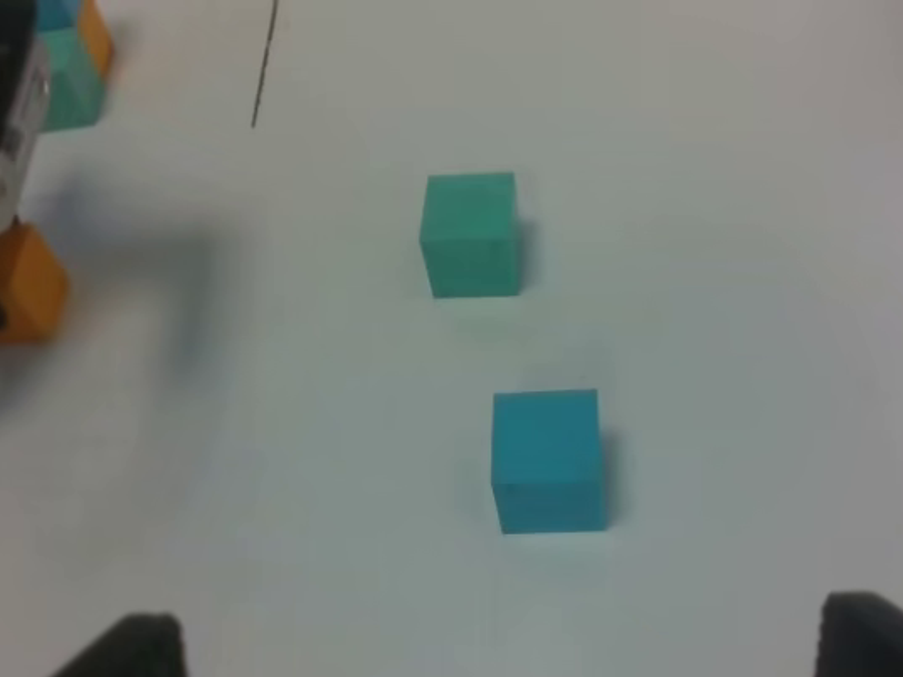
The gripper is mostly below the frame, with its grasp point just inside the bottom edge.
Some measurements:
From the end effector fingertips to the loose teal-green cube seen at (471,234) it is 12.6 in.
